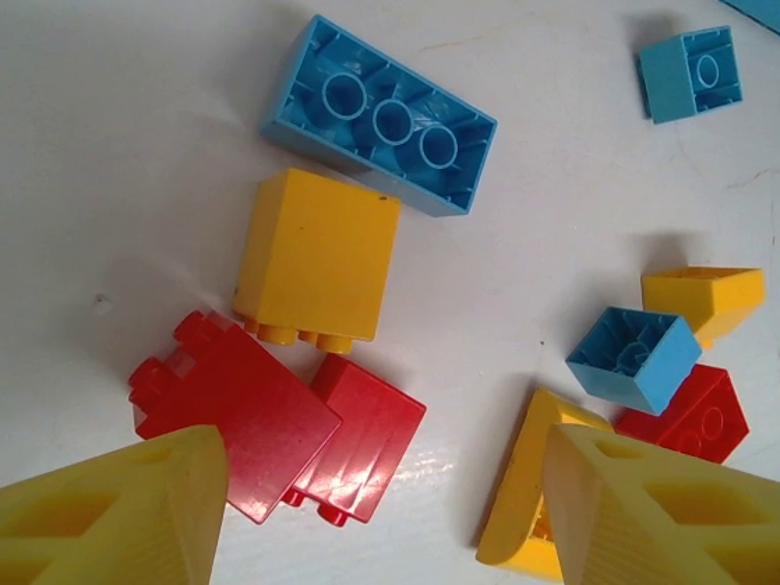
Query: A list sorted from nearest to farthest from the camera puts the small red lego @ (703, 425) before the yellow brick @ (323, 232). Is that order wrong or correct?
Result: Wrong.
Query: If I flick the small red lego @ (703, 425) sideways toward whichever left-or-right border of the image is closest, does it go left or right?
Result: Right.
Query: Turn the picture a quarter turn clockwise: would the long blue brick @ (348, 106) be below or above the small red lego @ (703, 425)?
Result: Above.
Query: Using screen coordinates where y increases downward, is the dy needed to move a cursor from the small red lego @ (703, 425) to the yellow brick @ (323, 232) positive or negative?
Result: Negative.
